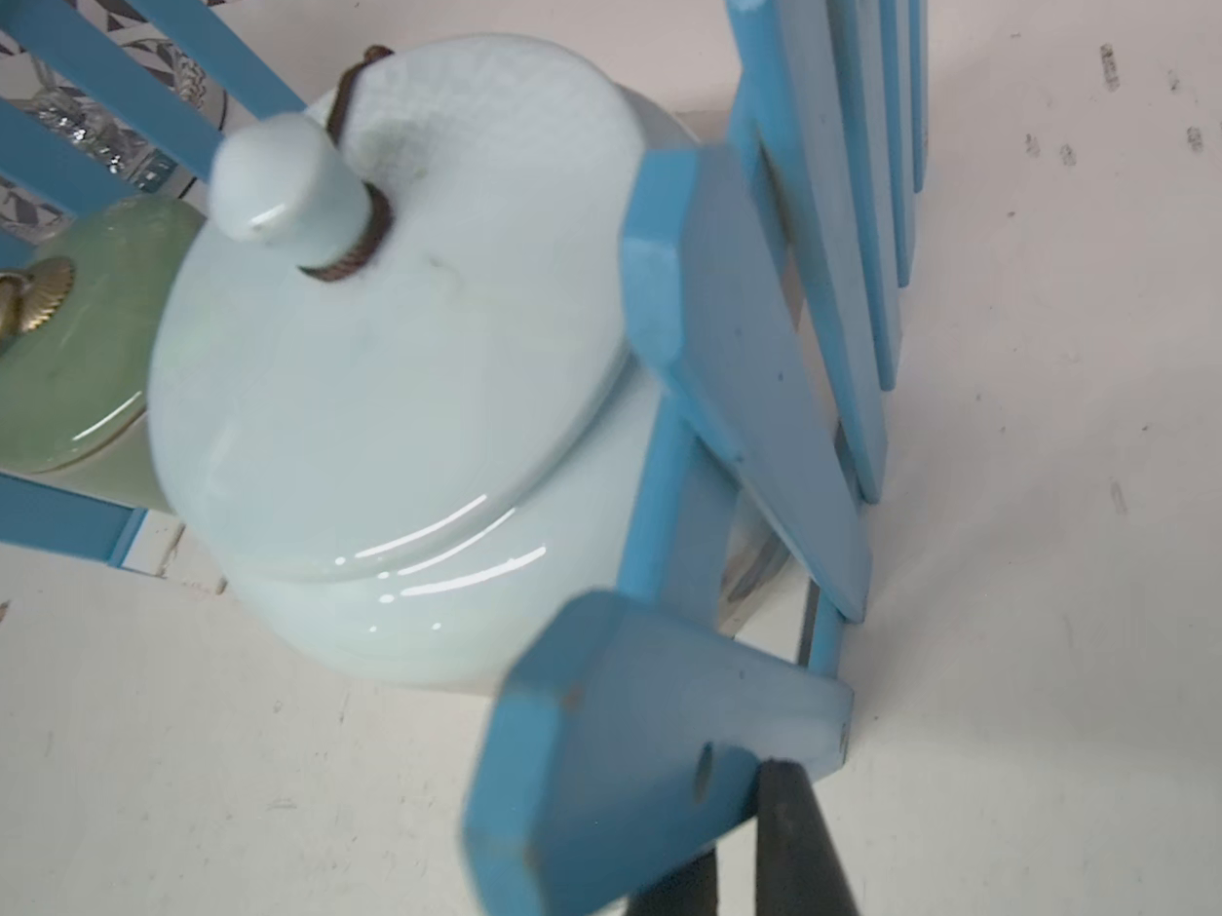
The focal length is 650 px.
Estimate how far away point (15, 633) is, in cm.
28.1
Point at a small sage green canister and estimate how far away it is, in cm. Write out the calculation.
Location: (65, 315)
Endpoints: (59, 487), (91, 215)
Span in pixels = sqrt((91 - 59)**2 + (487 - 215)**2) = 274 px
Physical span ~ 7.7 cm
Depth = focal length * physical span / span in pixels = 650 * 7.7 / 274 = 18.3 cm
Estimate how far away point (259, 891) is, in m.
0.216
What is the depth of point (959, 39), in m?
0.268
